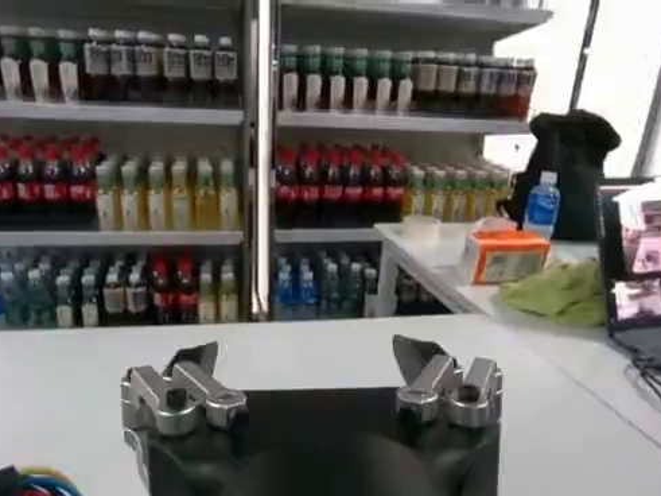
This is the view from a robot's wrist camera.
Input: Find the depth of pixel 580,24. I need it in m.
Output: 2.01
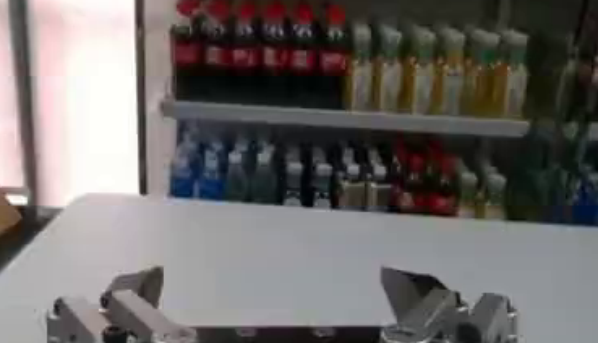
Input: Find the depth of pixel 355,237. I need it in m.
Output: 0.54
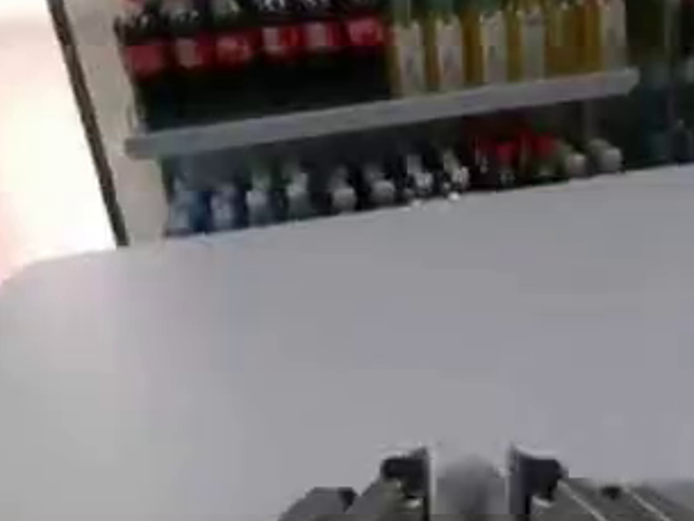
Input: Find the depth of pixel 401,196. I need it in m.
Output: 1.40
